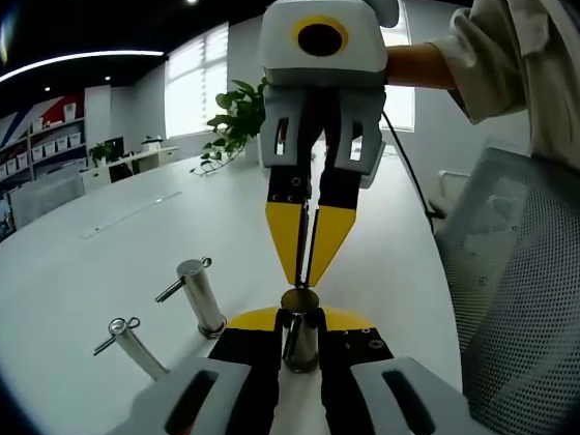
Input: Check whether the spot at (356, 259) lies at a greater depth than the spot at (348, 136).
Output: Yes
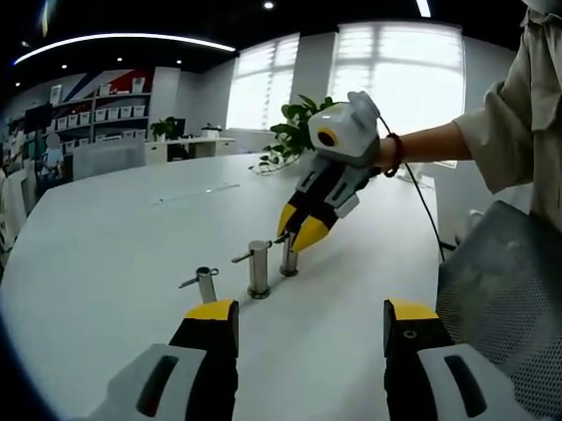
Input: Check whether the spot at (349, 323) lies at a greater depth than the spot at (320, 94).
Output: No
